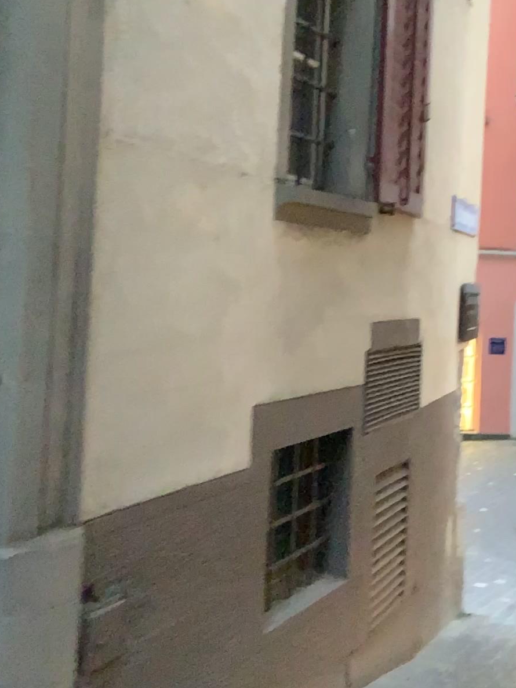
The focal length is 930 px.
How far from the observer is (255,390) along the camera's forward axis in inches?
138

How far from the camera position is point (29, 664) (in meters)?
2.51

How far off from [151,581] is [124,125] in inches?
55.8

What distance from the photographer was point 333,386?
4.11 meters

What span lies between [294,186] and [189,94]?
0.83 metres

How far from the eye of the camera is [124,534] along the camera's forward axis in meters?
2.85

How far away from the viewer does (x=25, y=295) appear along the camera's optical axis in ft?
7.83

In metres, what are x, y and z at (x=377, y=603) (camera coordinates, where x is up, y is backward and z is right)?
(-1.31, -4.82, 0.61)

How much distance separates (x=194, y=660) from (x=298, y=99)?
2.19m

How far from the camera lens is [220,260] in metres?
3.21

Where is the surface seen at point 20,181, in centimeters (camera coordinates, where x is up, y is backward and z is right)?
(41, -234, -60)

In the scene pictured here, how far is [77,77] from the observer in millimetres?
2473

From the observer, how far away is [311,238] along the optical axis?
385 cm

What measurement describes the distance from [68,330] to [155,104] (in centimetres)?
77

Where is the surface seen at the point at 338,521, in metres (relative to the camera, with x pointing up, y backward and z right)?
(-0.80, -4.29, 0.36)

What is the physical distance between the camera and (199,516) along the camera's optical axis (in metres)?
3.22
